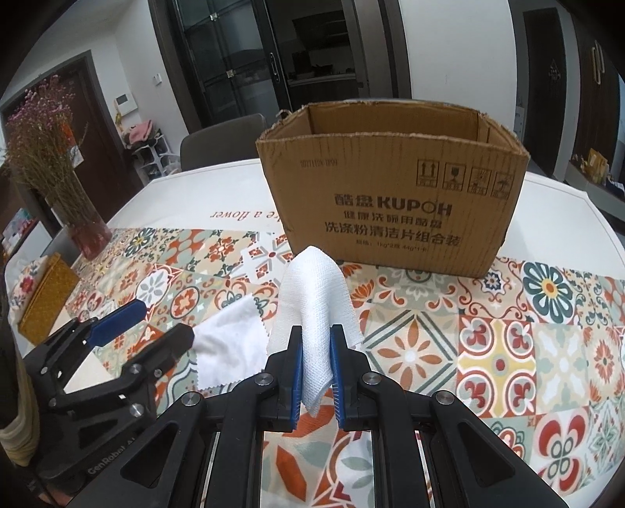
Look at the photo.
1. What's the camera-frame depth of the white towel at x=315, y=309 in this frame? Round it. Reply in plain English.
The image puts the white towel at x=315, y=309 at a depth of 5 in.
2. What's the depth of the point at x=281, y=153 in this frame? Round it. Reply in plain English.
The image puts the point at x=281, y=153 at a depth of 7 in.
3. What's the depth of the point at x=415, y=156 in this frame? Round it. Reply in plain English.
The image puts the point at x=415, y=156 at a depth of 6 in.
